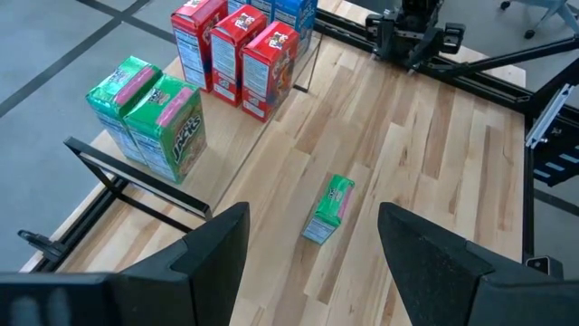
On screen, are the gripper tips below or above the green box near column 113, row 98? Below.
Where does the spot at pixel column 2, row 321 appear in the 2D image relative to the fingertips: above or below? Below.
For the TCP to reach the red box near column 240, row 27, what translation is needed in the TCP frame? Left by 7.5 cm, up by 9.2 cm and forward by 30.2 cm.
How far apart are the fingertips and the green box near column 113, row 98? 27.5 cm.
